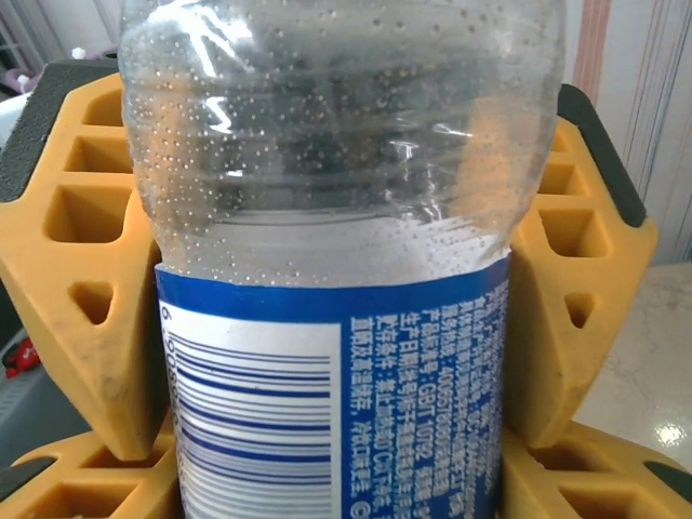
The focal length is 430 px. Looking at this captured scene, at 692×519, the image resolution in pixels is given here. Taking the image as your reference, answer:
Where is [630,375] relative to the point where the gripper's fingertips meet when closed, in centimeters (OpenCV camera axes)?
(36.6, 11.8, 44.4)

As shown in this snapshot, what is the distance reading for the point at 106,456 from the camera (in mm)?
68

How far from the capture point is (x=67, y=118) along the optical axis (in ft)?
0.23

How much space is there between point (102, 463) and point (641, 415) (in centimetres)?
59.7

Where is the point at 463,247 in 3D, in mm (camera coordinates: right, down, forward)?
(14, -1, 51)

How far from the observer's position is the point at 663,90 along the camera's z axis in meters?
0.60

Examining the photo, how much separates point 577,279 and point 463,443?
1.19 inches

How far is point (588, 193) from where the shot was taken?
75 millimetres

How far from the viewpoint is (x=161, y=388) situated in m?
0.06

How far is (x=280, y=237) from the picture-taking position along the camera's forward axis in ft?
0.15

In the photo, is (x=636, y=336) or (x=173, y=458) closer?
(x=173, y=458)

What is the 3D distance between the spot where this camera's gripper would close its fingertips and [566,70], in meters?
0.66

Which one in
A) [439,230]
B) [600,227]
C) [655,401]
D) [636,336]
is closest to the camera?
[439,230]

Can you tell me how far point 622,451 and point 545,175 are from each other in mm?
48

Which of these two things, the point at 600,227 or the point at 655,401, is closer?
the point at 600,227

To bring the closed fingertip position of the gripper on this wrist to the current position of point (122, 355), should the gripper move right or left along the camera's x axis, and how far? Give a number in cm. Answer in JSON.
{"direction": "left", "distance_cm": 2.8}

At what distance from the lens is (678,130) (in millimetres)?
629

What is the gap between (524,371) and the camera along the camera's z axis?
65mm

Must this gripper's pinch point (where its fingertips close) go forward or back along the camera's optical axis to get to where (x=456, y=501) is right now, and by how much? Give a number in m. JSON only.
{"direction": "back", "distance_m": 0.038}

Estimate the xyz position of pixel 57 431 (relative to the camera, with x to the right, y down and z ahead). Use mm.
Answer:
(-422, 259, 624)

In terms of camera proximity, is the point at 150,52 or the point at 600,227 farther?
the point at 600,227

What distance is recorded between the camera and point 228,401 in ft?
0.16

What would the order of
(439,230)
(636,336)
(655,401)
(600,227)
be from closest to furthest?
(439,230) → (600,227) → (655,401) → (636,336)

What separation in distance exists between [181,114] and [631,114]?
0.75 meters

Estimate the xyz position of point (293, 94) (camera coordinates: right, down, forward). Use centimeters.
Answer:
(-0.5, -1.7, 4.6)

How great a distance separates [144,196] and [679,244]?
918mm

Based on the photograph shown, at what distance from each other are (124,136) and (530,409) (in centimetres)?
7.7
